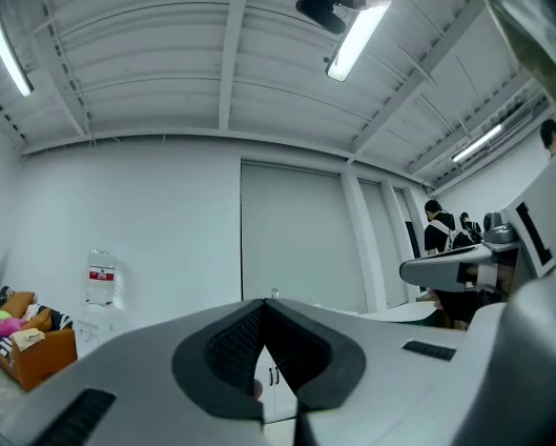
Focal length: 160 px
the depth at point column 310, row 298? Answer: 1.53 m.
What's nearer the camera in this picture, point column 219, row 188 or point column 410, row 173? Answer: Point column 219, row 188.
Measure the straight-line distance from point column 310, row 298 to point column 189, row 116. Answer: 2.37 m.
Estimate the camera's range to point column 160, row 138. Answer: 1.44 m.
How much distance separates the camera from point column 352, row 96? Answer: 1.41 m.
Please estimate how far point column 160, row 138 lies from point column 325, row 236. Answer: 2.29 m.
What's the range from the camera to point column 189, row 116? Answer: 1.41 m.
